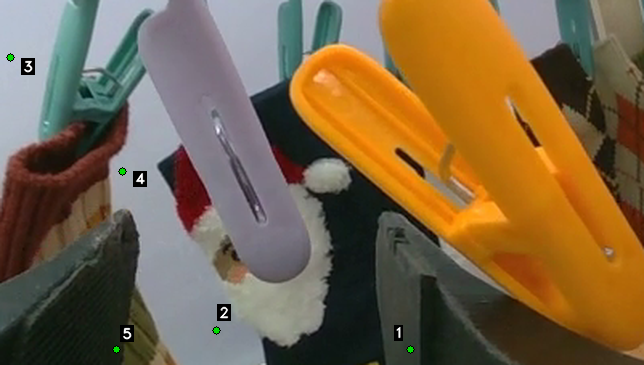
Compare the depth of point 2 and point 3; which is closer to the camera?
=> point 3
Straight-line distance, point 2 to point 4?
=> 197 mm
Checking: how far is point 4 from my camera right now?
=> 670 mm
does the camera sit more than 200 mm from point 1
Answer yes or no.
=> no
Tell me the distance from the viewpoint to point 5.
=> 129 mm
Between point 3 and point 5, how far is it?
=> 563 mm
